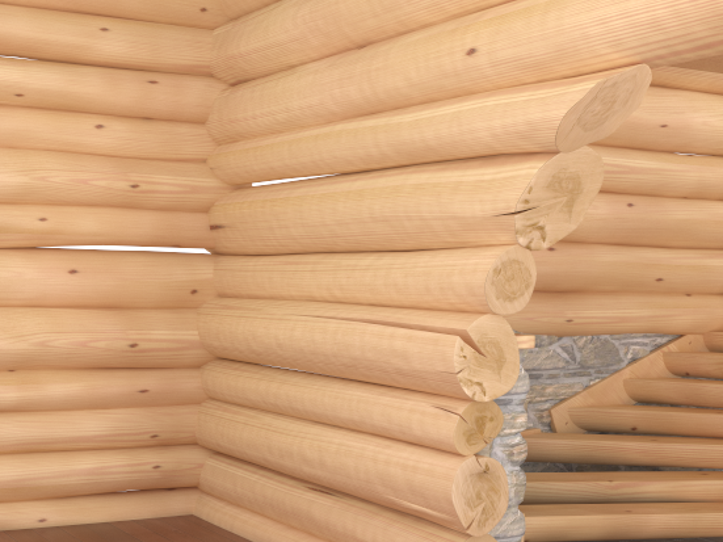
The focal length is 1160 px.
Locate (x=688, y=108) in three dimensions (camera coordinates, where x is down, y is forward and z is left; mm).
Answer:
(-1144, 8609, -2298)

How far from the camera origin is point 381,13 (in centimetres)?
680

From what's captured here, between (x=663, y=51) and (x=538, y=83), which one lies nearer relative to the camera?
(x=663, y=51)

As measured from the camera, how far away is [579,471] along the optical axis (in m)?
8.32

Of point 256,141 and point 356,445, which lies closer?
point 356,445

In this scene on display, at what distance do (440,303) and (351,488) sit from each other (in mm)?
1313

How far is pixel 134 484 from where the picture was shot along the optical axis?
8.36 metres

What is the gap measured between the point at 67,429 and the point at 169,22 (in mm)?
3048

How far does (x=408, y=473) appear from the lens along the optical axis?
6330 mm

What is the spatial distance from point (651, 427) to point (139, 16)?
15.1 ft

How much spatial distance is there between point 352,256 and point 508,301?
1409 millimetres

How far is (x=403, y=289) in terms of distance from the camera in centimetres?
665

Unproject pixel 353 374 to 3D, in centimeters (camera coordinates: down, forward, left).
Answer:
(62, 695, 5)

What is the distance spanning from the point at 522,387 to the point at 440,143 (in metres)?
1.38

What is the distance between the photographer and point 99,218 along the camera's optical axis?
8.23 metres

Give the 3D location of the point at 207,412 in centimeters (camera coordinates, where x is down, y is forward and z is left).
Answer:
(105, 853, 114)

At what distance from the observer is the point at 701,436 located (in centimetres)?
815

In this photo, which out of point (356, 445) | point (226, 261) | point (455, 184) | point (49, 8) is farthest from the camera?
point (226, 261)

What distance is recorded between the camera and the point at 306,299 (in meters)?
7.65

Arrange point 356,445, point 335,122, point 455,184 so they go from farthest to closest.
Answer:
point 335,122 > point 356,445 > point 455,184

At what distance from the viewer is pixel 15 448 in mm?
7905

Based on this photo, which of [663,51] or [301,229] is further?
[301,229]

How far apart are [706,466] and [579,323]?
1.24 m
